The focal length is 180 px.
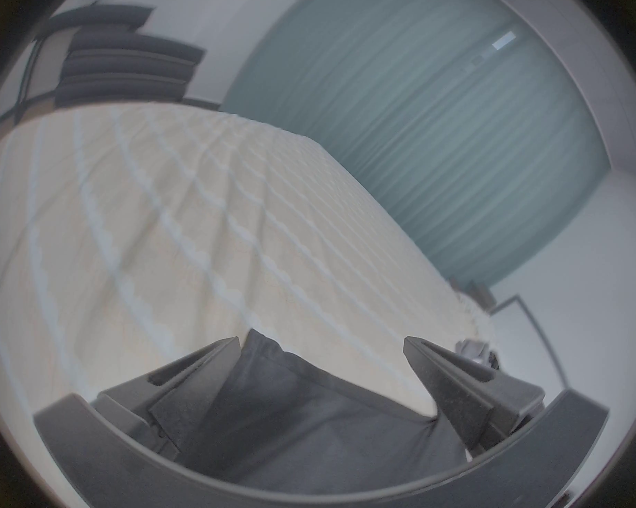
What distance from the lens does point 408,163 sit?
4.047ft

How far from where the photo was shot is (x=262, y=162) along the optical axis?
403 mm

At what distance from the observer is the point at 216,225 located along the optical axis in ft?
0.70

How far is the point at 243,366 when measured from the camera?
0.439ft

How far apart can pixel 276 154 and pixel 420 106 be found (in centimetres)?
131.6

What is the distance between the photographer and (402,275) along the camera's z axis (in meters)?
0.57

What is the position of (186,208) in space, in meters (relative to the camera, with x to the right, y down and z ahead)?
(-0.167, -0.058, 0.195)

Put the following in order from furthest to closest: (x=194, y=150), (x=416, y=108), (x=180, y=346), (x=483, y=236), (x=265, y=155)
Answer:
(x=483, y=236) > (x=416, y=108) > (x=265, y=155) > (x=194, y=150) > (x=180, y=346)

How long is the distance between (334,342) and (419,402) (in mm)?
227

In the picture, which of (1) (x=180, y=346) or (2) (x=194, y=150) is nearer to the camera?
(1) (x=180, y=346)

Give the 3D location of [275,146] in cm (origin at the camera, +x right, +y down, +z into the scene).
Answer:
(-14.2, -36.0, 54.0)

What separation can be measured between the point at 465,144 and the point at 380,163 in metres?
0.71

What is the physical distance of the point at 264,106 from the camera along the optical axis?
1.44m

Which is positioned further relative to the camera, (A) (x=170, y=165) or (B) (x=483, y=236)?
(B) (x=483, y=236)

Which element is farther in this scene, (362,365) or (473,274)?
(473,274)

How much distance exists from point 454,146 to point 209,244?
5.442 feet

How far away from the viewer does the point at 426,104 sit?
97.4cm

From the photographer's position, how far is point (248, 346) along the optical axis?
0.15m

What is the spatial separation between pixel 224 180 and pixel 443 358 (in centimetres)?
34.6

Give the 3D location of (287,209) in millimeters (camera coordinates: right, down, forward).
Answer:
(-61, -90, 352)

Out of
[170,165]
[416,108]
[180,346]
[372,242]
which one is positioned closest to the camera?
[180,346]

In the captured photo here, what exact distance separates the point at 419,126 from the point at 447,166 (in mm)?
378

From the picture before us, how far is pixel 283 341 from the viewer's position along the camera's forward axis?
18.3 cm
